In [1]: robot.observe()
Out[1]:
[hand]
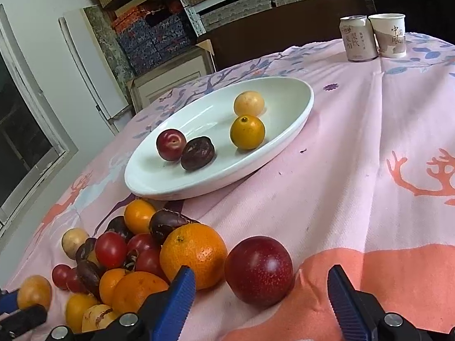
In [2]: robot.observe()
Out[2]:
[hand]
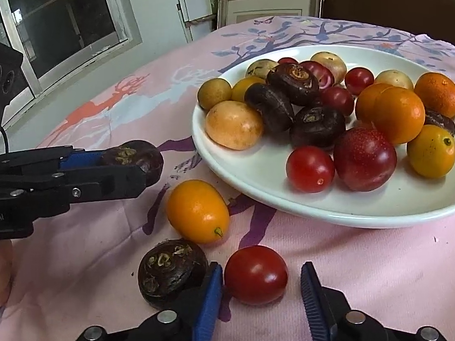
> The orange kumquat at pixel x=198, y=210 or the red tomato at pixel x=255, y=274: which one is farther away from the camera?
the orange kumquat
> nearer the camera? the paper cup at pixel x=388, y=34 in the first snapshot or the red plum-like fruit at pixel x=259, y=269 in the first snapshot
the red plum-like fruit
